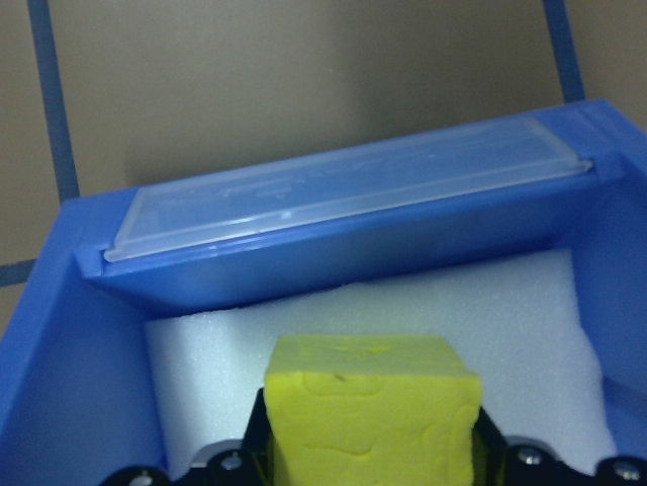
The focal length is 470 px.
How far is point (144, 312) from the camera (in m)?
0.18
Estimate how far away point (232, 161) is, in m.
0.22
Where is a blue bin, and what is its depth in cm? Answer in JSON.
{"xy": [553, 177], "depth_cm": 15.0}
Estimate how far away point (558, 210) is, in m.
0.16
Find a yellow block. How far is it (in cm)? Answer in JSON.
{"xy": [371, 410], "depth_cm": 12.7}
